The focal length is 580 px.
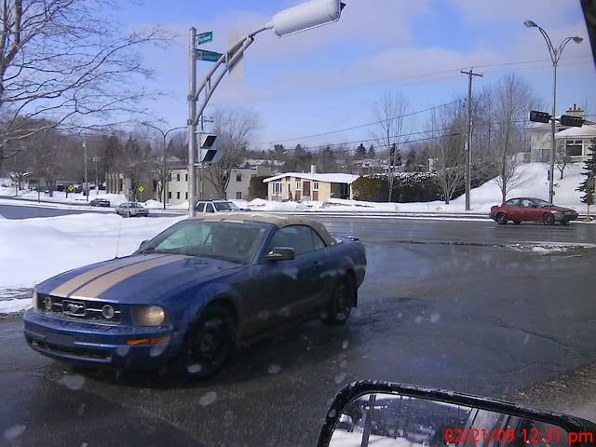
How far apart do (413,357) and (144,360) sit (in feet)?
9.52

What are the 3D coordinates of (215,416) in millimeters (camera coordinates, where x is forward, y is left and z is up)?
(4449, 634, -1487)

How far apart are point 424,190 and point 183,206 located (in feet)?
95.3

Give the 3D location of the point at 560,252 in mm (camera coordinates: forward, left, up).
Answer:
(16625, -7538, -843)

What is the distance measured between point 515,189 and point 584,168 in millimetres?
6609

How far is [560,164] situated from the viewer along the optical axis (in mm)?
62688

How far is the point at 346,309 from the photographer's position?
7746 millimetres

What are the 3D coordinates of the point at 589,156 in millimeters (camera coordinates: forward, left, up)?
(61875, -31244, 7126)

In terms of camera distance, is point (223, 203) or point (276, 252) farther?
point (223, 203)

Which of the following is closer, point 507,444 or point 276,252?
point 507,444

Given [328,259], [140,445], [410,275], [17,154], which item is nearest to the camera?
[140,445]

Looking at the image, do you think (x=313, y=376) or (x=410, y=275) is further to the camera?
(x=410, y=275)

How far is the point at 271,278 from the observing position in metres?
6.06

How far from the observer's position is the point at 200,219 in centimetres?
700

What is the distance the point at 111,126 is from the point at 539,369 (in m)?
12.7

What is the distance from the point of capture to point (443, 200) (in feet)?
205

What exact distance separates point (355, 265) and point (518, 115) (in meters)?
47.7

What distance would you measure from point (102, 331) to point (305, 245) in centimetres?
298

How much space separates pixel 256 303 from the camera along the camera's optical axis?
5.79 m

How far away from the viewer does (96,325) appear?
15.9ft

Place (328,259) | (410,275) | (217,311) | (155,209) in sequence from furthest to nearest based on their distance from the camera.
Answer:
1. (155,209)
2. (410,275)
3. (328,259)
4. (217,311)

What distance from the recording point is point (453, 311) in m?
8.64

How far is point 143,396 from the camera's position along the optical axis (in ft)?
15.9
